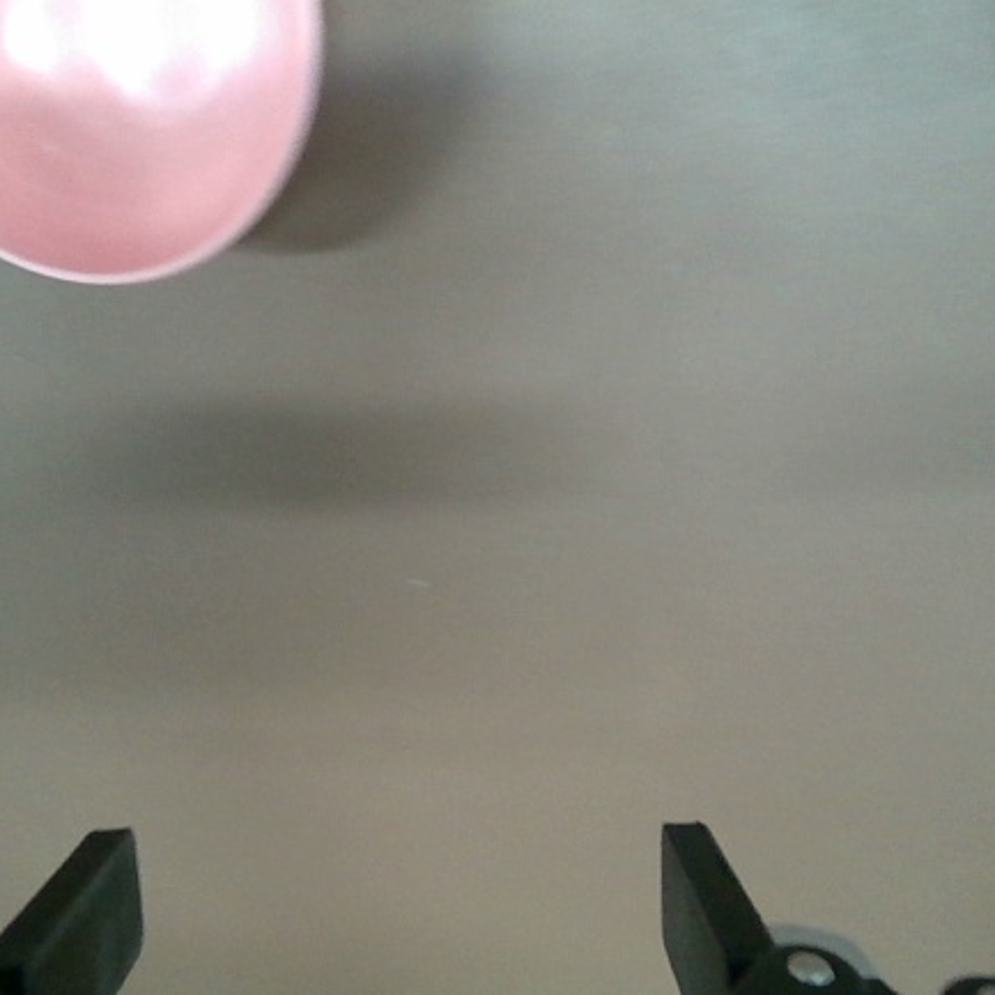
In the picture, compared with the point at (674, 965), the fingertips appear higher.
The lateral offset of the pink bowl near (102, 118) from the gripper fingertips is 10.7 cm to the left.
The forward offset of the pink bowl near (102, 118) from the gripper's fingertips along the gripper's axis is 14.9 cm.
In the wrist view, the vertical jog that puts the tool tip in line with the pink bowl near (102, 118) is 17.4 cm up.
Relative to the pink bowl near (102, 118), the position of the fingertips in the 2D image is lower.
